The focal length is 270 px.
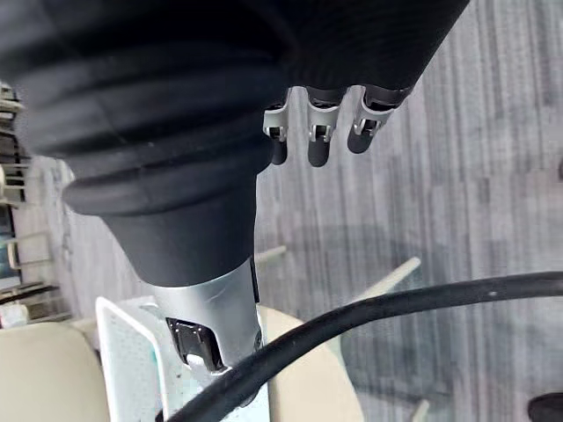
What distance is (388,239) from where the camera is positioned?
2.153ft

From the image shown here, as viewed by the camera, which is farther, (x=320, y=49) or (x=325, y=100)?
(x=325, y=100)

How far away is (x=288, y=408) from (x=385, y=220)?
0.479 meters

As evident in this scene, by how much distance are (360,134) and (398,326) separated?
2.051ft

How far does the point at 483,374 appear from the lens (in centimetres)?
53.7

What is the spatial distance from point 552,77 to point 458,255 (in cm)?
35.8

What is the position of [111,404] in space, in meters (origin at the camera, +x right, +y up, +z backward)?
(-0.257, -0.289, -0.409)

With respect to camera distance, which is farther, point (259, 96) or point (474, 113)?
point (474, 113)

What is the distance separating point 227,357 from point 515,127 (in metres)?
0.656

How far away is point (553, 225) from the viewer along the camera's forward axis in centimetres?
46.2

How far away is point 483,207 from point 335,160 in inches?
14.16

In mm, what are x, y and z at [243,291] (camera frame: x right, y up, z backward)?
(-9, -19, -71)

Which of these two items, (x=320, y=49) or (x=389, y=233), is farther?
(x=389, y=233)

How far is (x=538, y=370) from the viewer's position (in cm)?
47.8

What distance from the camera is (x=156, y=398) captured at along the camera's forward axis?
437 millimetres

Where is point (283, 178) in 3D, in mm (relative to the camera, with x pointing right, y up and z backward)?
(29, 139, -877)

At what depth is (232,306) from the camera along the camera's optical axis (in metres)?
0.070

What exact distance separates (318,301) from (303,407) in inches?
18.86

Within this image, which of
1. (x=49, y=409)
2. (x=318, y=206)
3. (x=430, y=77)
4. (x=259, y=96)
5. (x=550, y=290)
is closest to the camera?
(x=259, y=96)

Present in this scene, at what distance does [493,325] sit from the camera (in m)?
0.526

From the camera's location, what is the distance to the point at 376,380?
2.243ft

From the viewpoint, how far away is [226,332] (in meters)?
0.072

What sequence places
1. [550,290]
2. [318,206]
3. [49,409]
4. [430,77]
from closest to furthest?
1. [550,290]
2. [49,409]
3. [430,77]
4. [318,206]
